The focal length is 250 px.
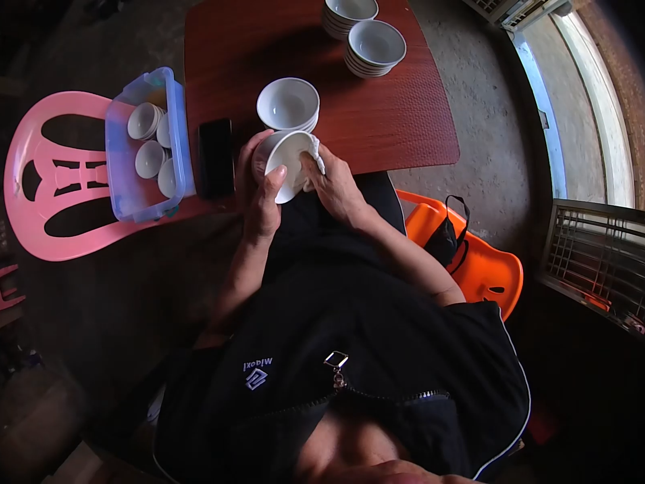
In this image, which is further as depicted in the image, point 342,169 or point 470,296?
point 470,296

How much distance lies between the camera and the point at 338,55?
1.331ft

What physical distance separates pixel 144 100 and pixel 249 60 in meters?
0.306

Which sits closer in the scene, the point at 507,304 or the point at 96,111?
the point at 96,111

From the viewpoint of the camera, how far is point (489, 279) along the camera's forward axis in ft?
2.137

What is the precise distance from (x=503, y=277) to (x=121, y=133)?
1.142m

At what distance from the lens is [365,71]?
0.365 metres

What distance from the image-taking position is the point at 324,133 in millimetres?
450

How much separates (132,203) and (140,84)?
0.299 meters

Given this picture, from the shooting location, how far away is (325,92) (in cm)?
43.3

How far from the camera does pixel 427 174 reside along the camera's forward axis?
0.991m

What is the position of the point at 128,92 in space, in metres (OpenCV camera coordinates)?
(-0.458, -0.366, 0.378)

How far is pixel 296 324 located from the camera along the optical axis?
0.828 ft

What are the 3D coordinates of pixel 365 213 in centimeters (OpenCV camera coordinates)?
(5.9, -3.8, 33.4)

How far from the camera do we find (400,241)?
34.8 centimetres

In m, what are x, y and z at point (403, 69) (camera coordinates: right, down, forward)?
(0.186, -0.368, 0.420)

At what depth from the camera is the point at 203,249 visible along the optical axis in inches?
34.33

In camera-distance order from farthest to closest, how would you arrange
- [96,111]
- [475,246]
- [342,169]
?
1. [475,246]
2. [96,111]
3. [342,169]

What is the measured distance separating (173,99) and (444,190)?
1.062m

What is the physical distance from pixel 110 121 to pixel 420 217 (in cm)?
92.4

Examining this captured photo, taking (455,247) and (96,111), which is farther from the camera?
(455,247)

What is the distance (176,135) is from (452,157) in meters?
0.571

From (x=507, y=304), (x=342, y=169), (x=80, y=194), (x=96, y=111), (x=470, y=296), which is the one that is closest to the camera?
(x=342, y=169)
